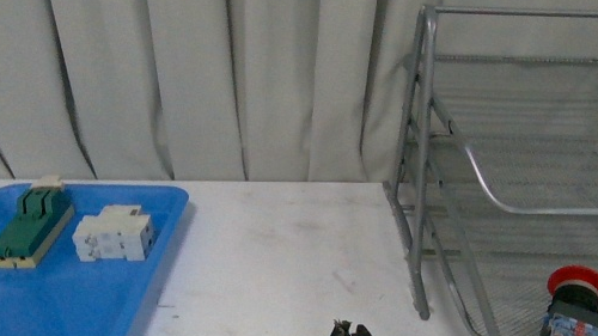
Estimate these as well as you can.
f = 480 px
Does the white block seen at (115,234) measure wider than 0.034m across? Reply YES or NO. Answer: YES.
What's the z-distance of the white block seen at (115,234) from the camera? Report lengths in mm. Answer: Around 521mm.
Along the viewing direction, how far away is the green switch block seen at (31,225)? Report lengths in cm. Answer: Around 54.6cm.
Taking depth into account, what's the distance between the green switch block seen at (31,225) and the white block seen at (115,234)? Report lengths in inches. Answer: Around 4.3in.
